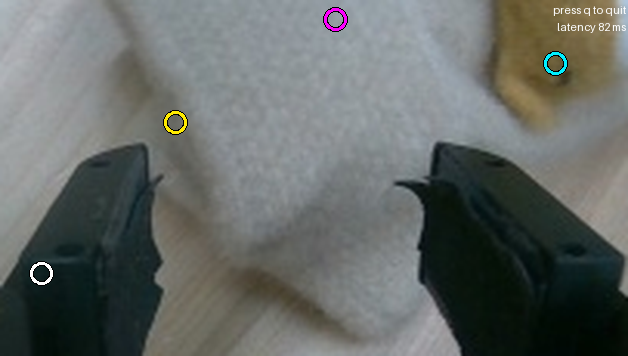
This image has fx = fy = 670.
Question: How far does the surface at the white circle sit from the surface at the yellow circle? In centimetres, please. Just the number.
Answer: 5.8

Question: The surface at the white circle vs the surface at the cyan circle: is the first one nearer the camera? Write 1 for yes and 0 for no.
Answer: 1

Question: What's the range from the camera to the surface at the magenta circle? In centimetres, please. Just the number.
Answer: 13.2

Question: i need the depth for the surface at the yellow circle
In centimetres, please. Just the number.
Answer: 12.8

